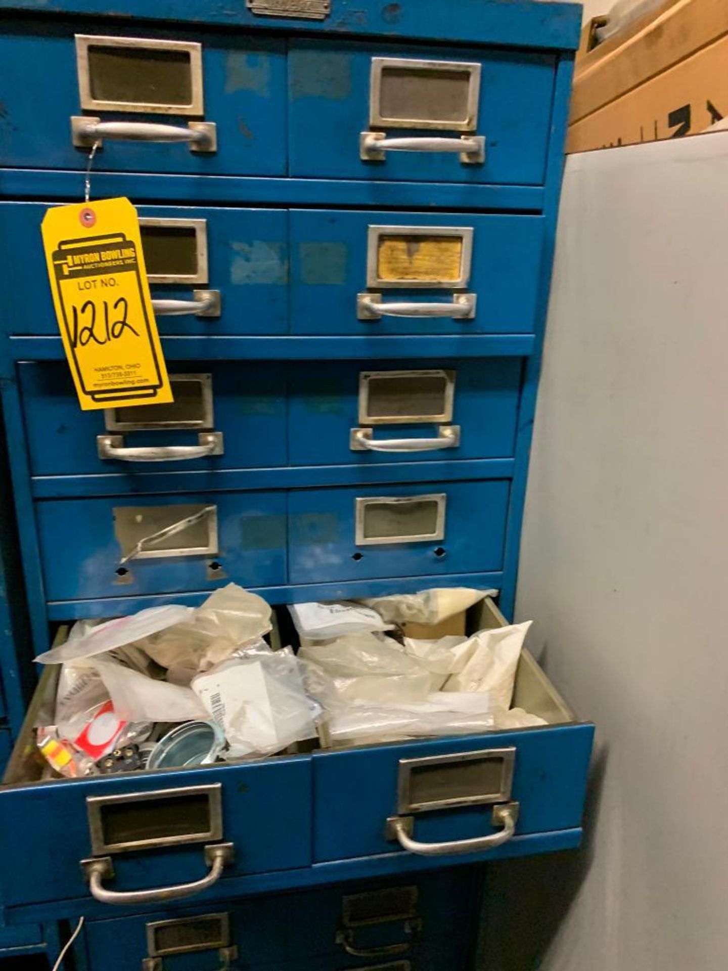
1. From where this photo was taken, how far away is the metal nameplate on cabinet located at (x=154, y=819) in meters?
0.62 m
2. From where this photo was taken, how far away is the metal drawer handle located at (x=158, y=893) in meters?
0.62 m
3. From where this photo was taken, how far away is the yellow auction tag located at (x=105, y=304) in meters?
0.67 m
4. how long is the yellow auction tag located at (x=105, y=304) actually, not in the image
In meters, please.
0.12 m
